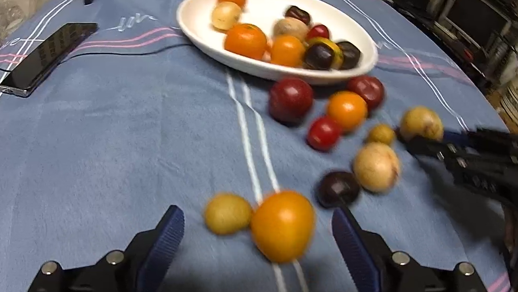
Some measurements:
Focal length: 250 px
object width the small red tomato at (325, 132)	2.4 centimetres
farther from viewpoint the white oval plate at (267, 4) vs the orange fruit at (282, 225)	the white oval plate
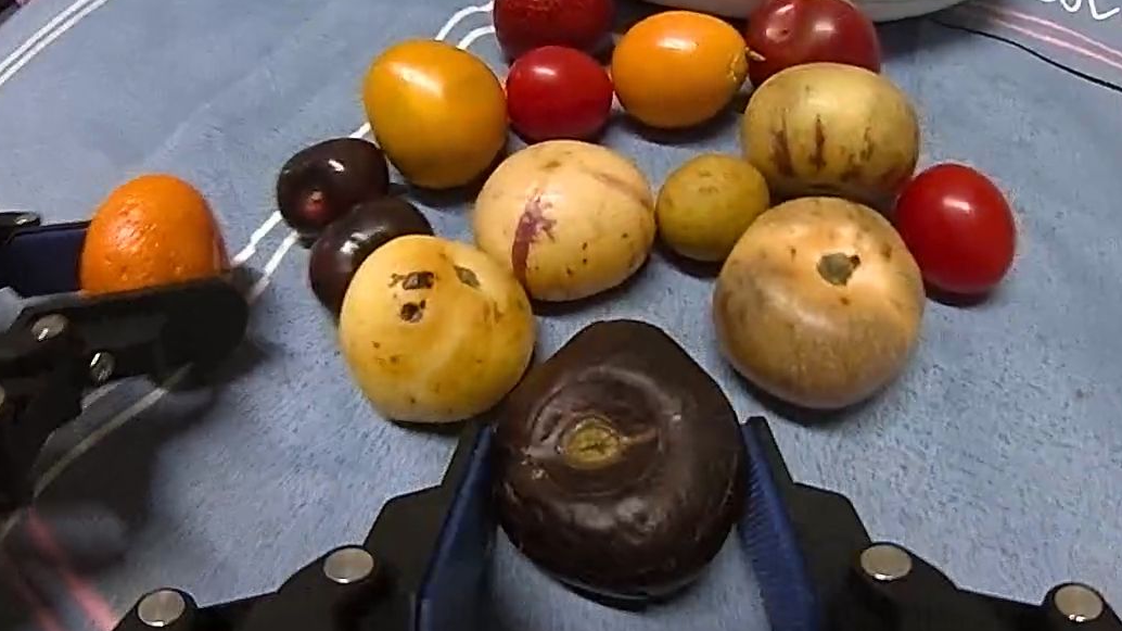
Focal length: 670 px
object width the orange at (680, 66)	3.8 centimetres
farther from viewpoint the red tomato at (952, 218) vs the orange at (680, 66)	the orange
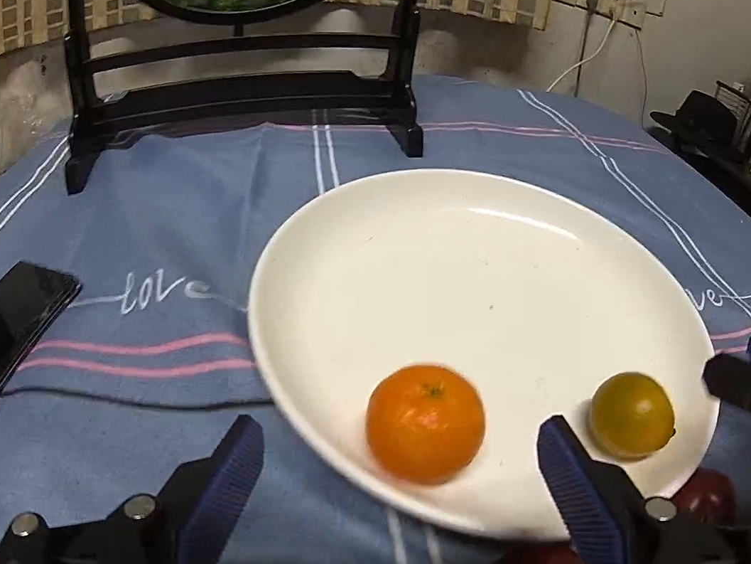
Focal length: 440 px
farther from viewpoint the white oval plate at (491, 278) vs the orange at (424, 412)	the white oval plate
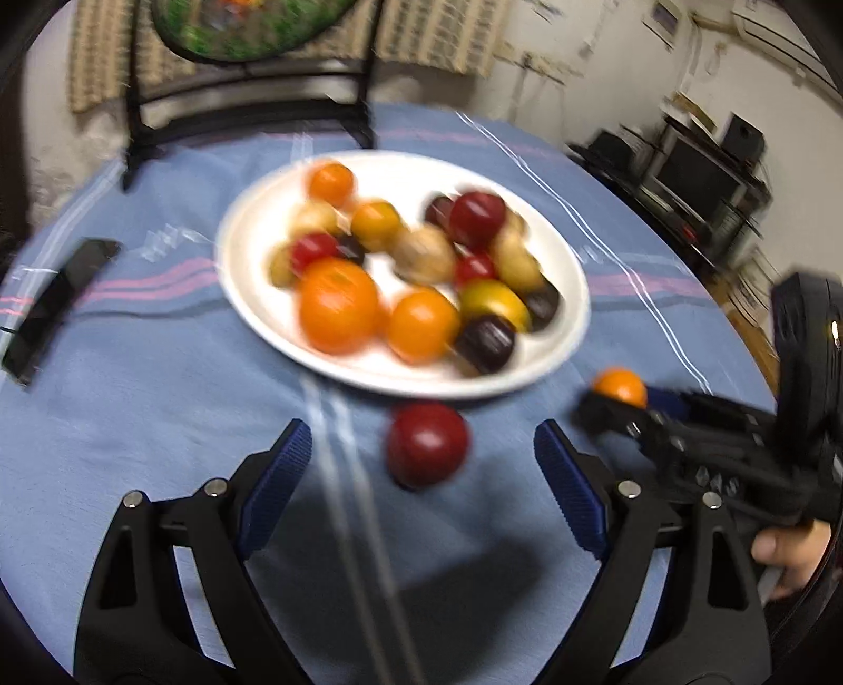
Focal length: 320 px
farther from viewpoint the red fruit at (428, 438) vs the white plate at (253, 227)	the white plate
